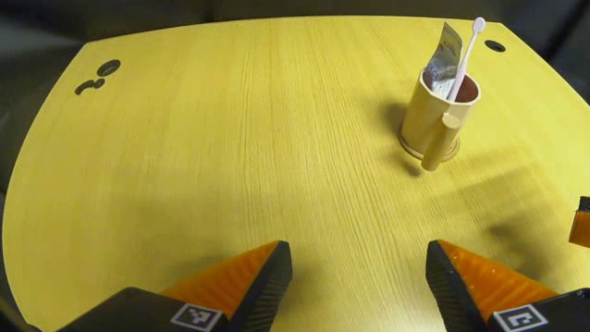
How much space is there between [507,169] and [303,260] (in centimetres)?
30.2

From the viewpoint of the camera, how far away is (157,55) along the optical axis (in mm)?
498

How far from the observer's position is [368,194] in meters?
0.331

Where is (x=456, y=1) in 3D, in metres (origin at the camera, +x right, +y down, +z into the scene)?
(0.351, -0.417, 0.496)

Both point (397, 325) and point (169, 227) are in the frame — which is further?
point (169, 227)

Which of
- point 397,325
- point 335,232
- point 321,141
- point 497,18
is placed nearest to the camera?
point 397,325

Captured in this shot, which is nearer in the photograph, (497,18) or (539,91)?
(539,91)

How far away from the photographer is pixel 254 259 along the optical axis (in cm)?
13.7

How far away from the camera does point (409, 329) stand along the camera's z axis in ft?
0.785

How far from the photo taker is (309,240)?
0.304m

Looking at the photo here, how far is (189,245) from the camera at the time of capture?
0.302 meters

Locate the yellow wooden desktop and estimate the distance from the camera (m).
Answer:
(233,147), 0.375 m

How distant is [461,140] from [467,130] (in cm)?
2.5

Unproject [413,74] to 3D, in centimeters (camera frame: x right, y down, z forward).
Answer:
(20.2, -17.7, 45.5)

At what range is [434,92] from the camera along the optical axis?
289mm

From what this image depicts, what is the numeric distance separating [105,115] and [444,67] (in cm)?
49.9

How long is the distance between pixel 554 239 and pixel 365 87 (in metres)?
0.383

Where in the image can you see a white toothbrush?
(462, 66)

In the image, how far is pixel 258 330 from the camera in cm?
9.8

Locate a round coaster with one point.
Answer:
(429, 152)
